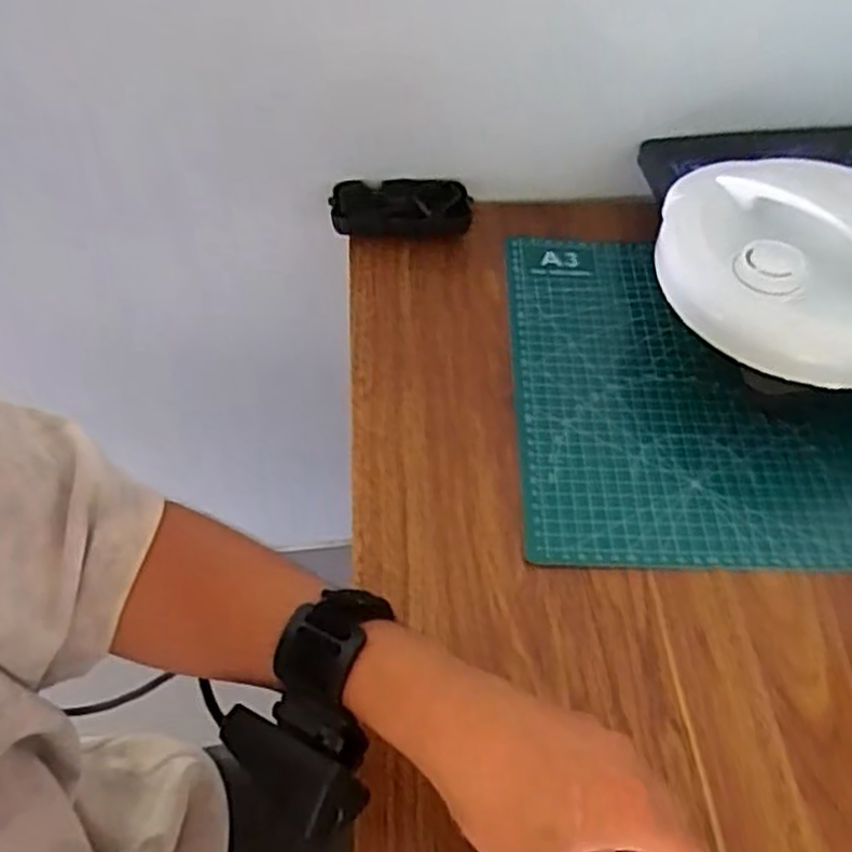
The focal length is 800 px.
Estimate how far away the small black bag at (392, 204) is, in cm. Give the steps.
Edges: (329, 207), (472, 207)
Real size ~ 11.9 cm
Size in pixels = 472 - 329 = 143 px
Depth = focal length * real size / size in pixels = 800 * 11.9 / 143 = 66.6 cm
